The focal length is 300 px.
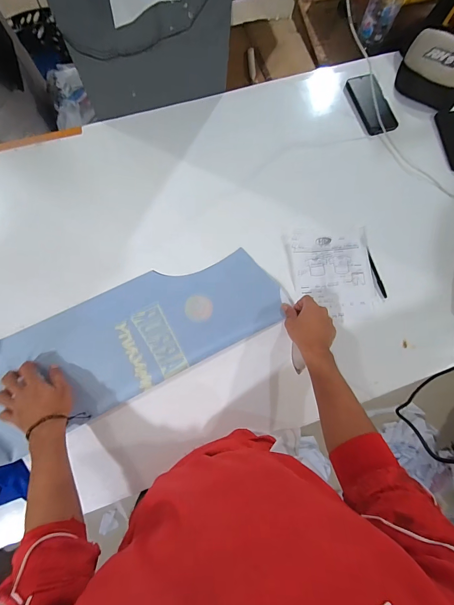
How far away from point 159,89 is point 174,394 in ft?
2.186

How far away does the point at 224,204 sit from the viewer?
69.2 cm

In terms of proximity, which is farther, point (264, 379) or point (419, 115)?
point (419, 115)

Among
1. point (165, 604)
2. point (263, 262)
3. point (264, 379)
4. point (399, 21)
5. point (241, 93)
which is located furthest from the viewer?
point (399, 21)

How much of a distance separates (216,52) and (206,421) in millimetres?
761

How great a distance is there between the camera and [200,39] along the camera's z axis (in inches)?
23.97

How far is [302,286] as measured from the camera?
65.5cm

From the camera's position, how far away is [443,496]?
4.314ft

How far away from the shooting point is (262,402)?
0.597 metres

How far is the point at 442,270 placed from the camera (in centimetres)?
67.4

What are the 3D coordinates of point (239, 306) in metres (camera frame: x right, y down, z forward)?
(0.027, 0.009, 0.636)

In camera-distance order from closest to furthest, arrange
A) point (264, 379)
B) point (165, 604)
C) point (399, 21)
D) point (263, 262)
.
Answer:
point (165, 604), point (264, 379), point (263, 262), point (399, 21)

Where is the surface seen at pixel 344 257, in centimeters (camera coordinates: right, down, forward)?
(26.2, -10.0, 67.6)

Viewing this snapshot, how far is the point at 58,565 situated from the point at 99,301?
415 millimetres

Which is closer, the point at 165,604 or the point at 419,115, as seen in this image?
the point at 165,604

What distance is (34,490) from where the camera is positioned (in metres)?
0.431

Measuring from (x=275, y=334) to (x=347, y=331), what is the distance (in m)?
0.156

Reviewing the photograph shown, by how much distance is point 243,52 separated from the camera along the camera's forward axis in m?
0.910

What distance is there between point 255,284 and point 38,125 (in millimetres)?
1153

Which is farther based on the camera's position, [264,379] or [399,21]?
[399,21]

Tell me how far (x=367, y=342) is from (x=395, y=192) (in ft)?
1.178

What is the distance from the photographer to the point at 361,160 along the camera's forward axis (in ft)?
2.451

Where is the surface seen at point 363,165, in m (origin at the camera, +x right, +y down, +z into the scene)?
(0.335, -0.337, 0.741)
